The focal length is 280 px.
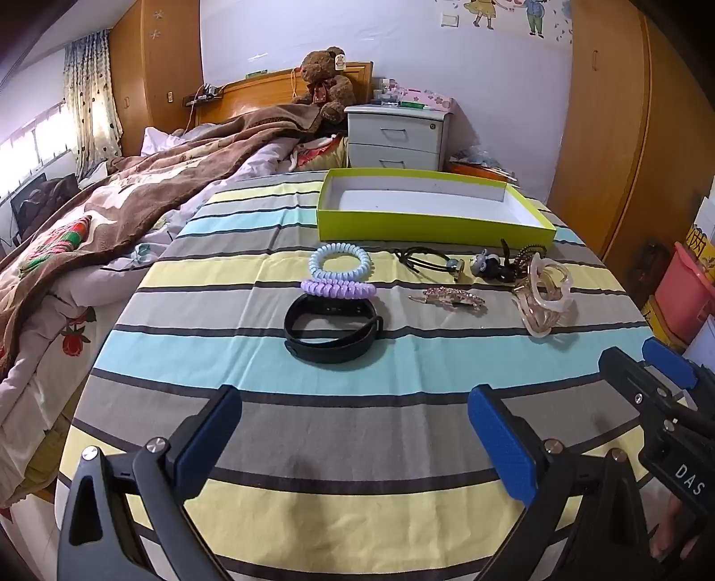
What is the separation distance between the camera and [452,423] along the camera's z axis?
139 millimetres

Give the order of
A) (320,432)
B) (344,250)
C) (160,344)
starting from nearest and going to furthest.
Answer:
(320,432)
(160,344)
(344,250)

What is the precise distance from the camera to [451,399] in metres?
0.150

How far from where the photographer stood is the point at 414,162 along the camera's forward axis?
966mm

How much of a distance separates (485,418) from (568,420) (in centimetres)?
10.4

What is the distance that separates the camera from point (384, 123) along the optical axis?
2.927ft

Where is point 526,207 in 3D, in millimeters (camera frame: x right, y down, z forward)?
(237, -137, 304)

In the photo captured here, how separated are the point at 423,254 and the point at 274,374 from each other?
17.5 cm

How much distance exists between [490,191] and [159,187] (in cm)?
80.2

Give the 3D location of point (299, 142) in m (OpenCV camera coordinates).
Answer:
(-0.217, -0.662, 0.944)

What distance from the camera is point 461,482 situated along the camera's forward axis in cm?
11.3

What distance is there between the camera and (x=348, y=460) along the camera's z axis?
126mm

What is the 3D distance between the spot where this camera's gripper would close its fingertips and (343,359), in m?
0.039

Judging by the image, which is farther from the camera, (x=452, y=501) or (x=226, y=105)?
(x=226, y=105)

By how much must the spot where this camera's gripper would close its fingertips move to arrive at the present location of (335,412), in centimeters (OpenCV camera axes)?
(-1.0, 2.4, 1.6)

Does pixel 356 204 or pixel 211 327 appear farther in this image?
pixel 356 204

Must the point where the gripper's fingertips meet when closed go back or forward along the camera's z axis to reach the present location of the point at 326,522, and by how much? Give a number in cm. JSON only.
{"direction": "back", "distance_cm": 2.9}

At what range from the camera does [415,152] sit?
937mm

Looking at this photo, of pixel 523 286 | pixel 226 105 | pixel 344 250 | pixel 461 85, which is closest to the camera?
pixel 523 286

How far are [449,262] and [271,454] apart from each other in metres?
0.205

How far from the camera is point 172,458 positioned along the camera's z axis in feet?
0.191

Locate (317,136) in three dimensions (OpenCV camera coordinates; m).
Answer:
(-0.157, -0.752, 1.031)

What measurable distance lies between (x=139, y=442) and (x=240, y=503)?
0.269 ft

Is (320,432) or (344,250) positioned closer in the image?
(320,432)

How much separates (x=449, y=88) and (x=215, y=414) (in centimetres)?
157.6

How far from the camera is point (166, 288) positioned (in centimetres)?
22.5

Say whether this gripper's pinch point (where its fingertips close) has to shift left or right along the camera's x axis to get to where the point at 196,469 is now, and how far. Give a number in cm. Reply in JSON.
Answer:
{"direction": "left", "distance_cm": 4.9}
